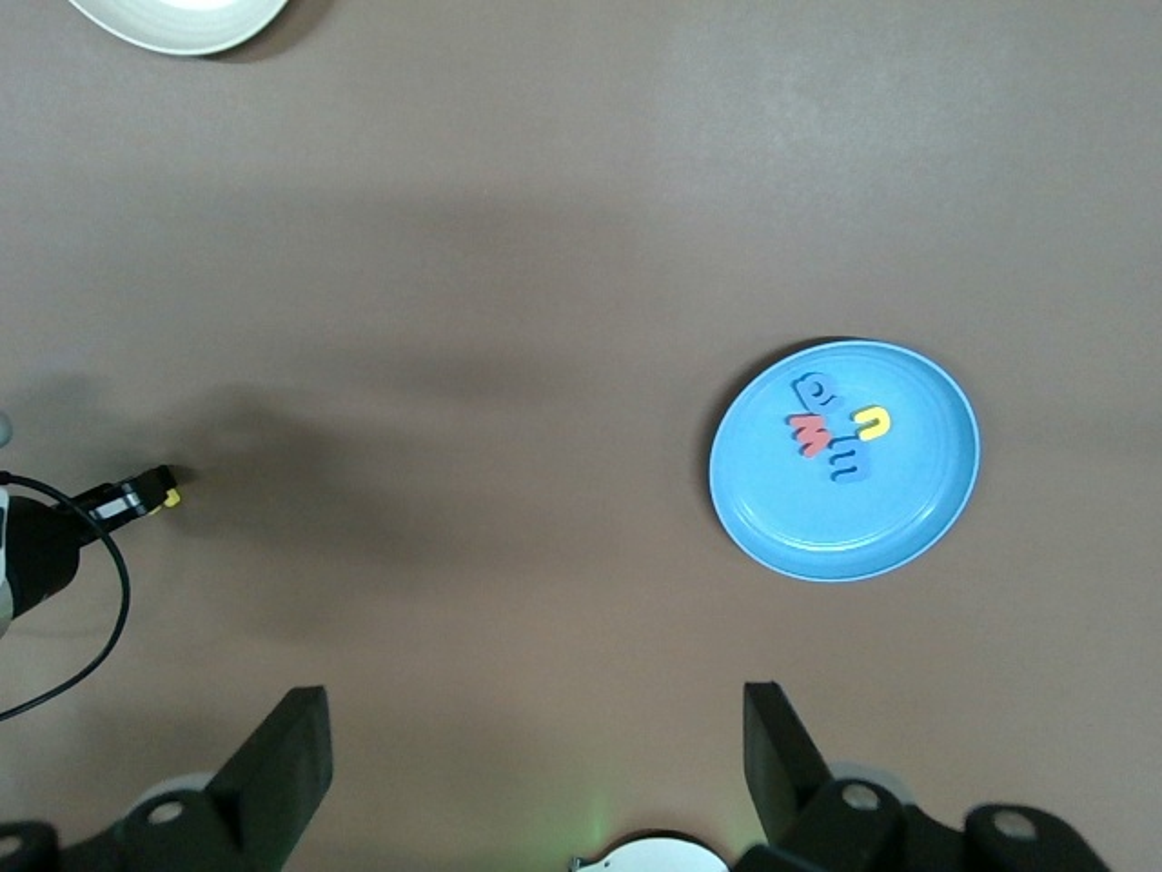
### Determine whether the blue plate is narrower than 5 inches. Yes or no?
no

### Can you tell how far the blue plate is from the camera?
about 21.2 inches

